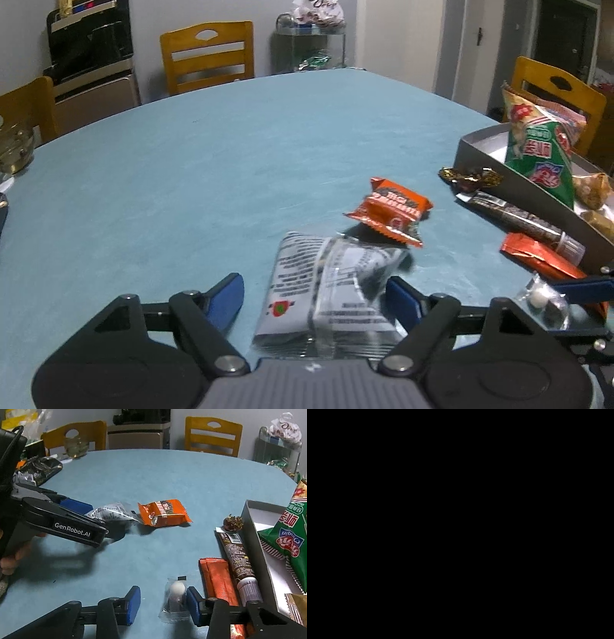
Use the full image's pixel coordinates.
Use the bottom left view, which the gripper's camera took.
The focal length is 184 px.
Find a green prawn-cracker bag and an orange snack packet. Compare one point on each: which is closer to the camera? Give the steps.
Green prawn-cracker bag: at (305, 536), depth ~ 15.3 cm
Orange snack packet: at (163, 513), depth ~ 24.6 cm
Compare the depths: 15.3 < 24.6
Closer: green prawn-cracker bag
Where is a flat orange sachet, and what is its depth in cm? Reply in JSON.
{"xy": [217, 578], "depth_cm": 17.7}
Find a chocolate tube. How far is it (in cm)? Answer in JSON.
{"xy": [236, 556], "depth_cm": 19.1}
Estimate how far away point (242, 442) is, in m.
1.26
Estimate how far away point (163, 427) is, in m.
1.07
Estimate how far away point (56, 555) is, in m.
0.21
